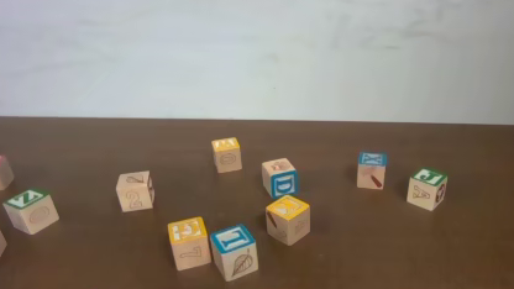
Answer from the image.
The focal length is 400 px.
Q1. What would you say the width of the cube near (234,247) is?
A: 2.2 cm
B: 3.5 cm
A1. B

